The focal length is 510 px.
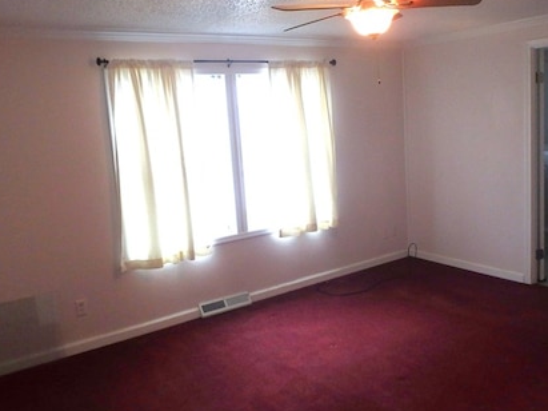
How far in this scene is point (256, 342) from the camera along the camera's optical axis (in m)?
3.81

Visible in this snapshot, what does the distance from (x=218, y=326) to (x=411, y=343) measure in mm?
1531

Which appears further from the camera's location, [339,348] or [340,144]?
[340,144]

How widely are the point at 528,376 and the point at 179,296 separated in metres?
2.64

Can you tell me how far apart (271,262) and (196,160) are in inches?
46.0

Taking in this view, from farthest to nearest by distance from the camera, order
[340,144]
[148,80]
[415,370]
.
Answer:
[340,144]
[148,80]
[415,370]

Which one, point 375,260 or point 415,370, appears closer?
point 415,370

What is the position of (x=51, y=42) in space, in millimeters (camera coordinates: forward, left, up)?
(3613, 1501, 1111)

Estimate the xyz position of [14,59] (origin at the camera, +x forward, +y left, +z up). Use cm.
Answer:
(353, 170, 96)

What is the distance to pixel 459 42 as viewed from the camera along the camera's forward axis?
4677 mm

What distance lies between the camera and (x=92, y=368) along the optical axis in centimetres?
364

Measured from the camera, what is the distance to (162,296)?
4.20 metres

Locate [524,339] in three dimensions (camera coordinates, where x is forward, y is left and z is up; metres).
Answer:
(3.42, -1.73, -0.92)

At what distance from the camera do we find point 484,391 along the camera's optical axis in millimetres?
2855

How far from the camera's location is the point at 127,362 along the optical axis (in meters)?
3.69

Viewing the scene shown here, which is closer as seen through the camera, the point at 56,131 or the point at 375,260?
the point at 56,131

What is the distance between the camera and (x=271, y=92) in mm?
4446

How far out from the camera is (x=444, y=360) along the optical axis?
324cm

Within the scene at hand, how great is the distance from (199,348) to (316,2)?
2.51 metres

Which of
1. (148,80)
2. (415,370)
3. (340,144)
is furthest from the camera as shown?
(340,144)

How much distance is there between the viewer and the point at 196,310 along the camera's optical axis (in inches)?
171

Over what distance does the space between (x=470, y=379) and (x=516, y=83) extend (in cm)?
264

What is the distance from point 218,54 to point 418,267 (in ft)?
9.45
